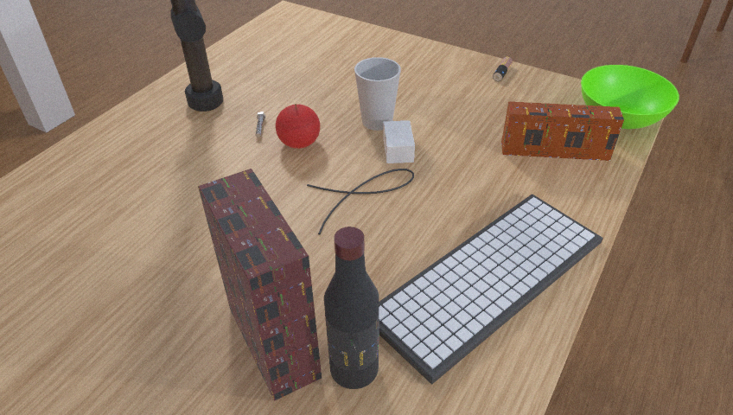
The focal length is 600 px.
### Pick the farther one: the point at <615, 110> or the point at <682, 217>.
point at <682, 217>

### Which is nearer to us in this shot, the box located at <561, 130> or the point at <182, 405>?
point at <182, 405>

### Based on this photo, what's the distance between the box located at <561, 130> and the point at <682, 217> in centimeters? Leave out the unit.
106.1

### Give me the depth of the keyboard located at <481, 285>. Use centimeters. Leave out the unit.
82.1

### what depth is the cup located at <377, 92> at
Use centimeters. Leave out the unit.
104.6

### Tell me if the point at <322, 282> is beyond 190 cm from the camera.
No.

